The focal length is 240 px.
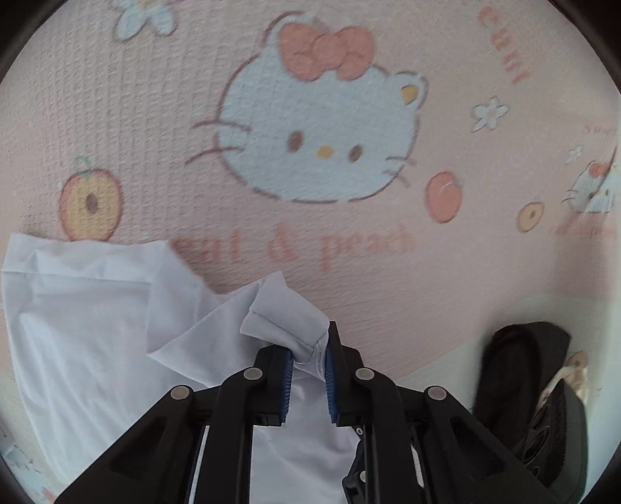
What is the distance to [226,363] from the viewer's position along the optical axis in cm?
10.1

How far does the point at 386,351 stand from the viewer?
200 millimetres

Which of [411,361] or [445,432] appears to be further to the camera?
[411,361]

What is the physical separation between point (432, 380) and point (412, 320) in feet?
0.333

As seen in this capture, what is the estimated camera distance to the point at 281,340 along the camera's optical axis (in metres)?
0.096

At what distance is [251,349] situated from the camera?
0.101 metres

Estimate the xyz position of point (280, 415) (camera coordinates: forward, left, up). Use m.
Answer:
(0.065, 0.009, -0.049)

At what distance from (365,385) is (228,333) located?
0.063m

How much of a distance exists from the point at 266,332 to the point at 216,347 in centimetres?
2.8

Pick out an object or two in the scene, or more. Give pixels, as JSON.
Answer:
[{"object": "pink cartoon-print sheet", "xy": [446, 271]}]

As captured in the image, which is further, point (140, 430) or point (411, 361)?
point (411, 361)

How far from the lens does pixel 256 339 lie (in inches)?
3.98

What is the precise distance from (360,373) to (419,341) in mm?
189

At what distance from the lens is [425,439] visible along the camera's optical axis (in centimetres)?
5.3

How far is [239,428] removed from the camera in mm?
52

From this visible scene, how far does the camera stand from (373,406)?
0.059 meters

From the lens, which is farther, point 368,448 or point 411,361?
point 411,361

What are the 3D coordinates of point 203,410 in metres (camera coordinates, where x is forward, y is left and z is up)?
(0.062, 0.034, -0.049)
